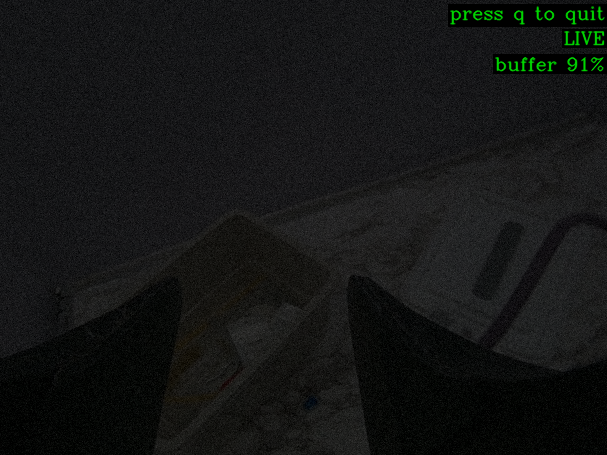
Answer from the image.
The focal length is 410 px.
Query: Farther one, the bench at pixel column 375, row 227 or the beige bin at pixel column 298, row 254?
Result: bench
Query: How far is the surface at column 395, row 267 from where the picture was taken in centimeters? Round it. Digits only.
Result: 69
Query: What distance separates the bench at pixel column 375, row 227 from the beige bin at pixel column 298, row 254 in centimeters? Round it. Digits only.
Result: 24
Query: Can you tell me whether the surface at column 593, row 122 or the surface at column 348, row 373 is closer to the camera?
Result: surface at column 348, row 373
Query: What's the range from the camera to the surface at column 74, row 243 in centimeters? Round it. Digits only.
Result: 71
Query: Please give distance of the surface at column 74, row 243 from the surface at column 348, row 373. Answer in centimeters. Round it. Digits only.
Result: 52
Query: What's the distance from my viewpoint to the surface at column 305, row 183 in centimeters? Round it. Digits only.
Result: 79
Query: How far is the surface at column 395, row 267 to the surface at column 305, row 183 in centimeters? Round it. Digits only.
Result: 23
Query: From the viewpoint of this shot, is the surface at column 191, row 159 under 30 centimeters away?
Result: No
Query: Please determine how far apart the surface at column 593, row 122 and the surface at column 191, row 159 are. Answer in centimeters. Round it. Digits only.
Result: 81
